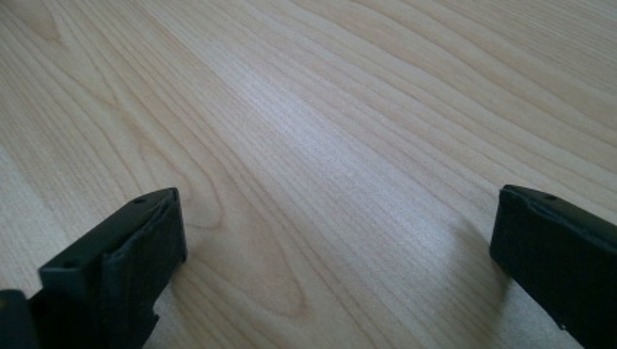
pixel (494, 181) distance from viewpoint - 107 mm
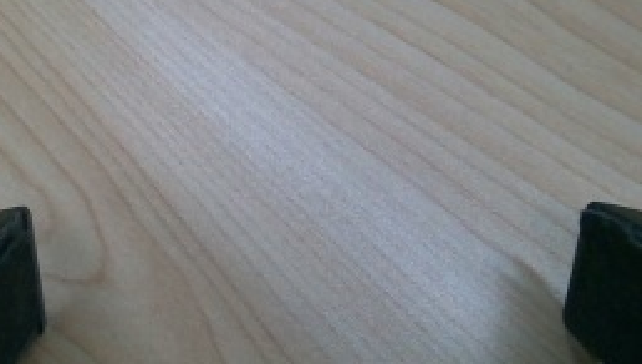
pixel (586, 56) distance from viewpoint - 131 mm
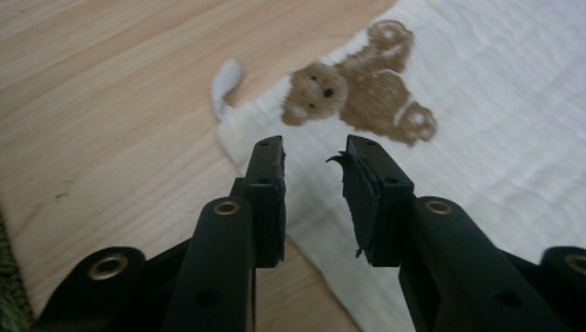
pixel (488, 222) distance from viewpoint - 126 mm
